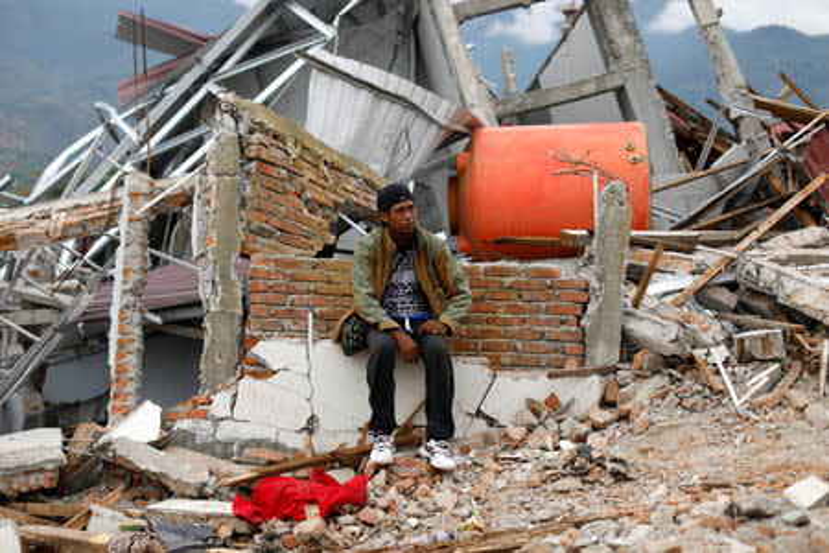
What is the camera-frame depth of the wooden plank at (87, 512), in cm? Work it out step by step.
Edge pixels: (70, 528), (124, 484)
True size across the line of sight ≈ 35.1 cm
Apparent size = √((124 − 70)² + (528 − 484)²) = 70 px
Focal length ≈ 690 px
Distance = focal length × true size ÷ apparent size = 690 × 35.1 ÷ 70 = 346.0 cm
